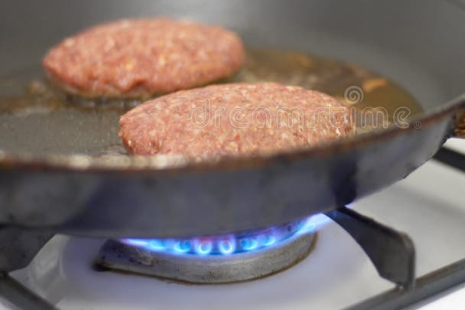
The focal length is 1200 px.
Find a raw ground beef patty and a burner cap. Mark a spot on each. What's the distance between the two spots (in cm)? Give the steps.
Raw ground beef patty: at (234, 122), depth ≈ 55.5 cm
Burner cap: at (211, 255), depth ≈ 50.7 cm
Difference in the image plane ≈ 5.6 cm
Depth difference = 55.5 − 50.7 = 4.8 cm
Distance = √(difference in the image plane² + depth difference²) = √(5.6² + 4.8²) = 7.4 cm
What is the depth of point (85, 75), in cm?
66.6
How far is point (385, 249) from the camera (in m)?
0.490
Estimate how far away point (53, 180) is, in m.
0.434
